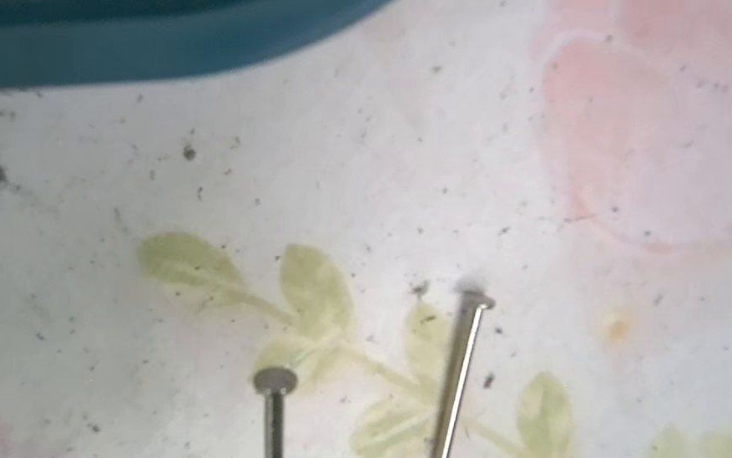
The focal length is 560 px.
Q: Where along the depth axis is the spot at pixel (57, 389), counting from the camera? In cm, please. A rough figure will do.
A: In camera coordinates, the spot at pixel (57, 389) has a depth of 13 cm.
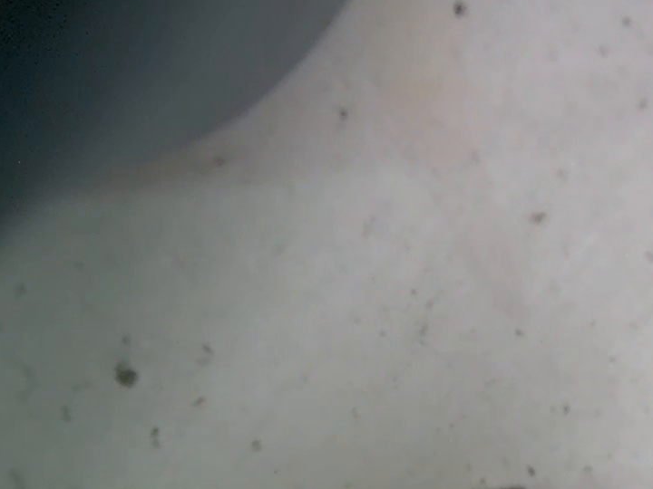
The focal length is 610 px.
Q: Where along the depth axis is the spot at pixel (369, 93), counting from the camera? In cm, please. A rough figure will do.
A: In camera coordinates, the spot at pixel (369, 93) has a depth of 8 cm.
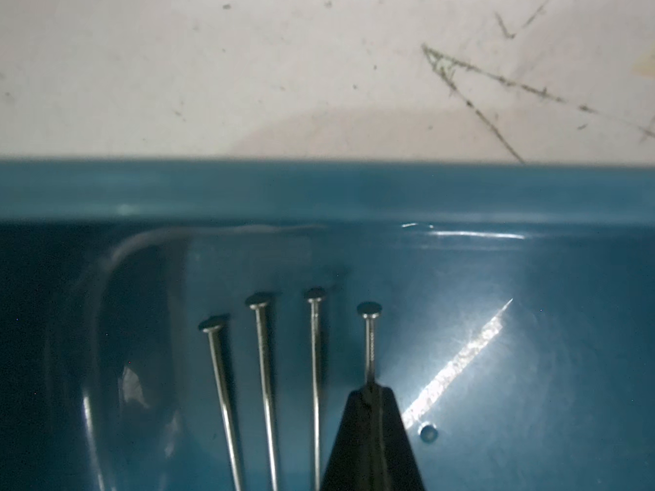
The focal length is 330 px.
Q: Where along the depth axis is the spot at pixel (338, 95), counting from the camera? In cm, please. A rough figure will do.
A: In camera coordinates, the spot at pixel (338, 95) has a depth of 9 cm.
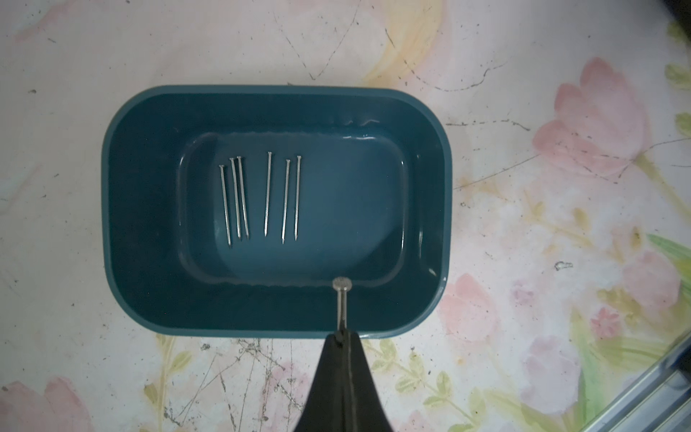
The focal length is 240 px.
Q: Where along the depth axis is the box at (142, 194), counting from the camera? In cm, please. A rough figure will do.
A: In camera coordinates, the box at (142, 194) has a depth of 19 cm.
